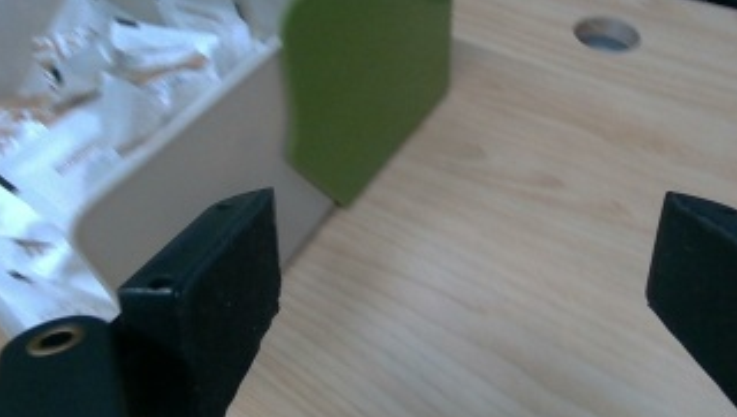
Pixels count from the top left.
Prompt: Let me know the depth of the point at (394, 35). (in millimeters)
Response: 245

Prompt: Let me know the depth of the box wall located at (173, 199). (in millimeters)
Response: 172

Prompt: Let me know the depth of the point at (445, 224). (in millimeters)
Response: 266

Prompt: Let me know the depth of the point at (664, 305). (in millimeters)
Response: 90

Prompt: Let me know the depth of the point at (268, 259). (in millimeters)
Response: 94

Prompt: Let me know the depth of the point at (383, 93). (in millimeters)
Response: 258

